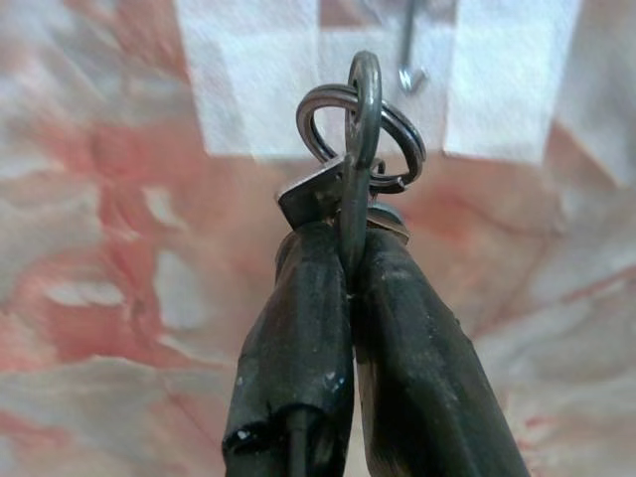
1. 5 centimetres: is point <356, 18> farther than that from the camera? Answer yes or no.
yes
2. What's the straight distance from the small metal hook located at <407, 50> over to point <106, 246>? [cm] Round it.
12 centimetres
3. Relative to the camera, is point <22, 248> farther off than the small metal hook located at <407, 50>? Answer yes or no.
yes
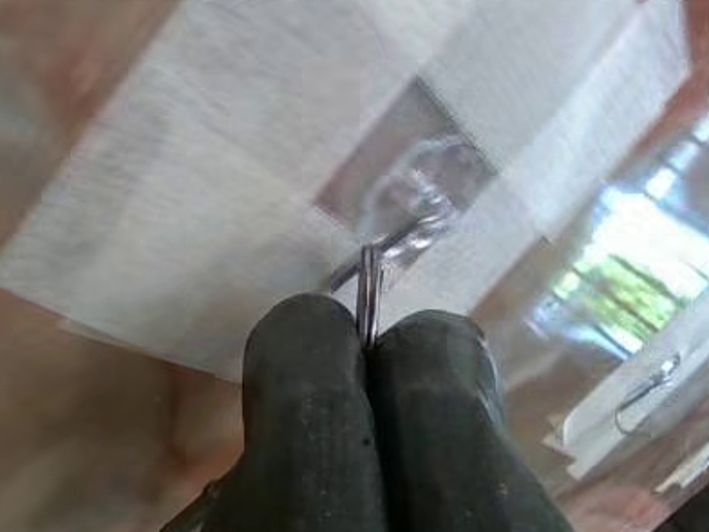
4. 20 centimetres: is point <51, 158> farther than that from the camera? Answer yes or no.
no
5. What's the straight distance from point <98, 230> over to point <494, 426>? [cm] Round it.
6 centimetres
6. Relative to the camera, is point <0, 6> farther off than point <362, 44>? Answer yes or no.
no
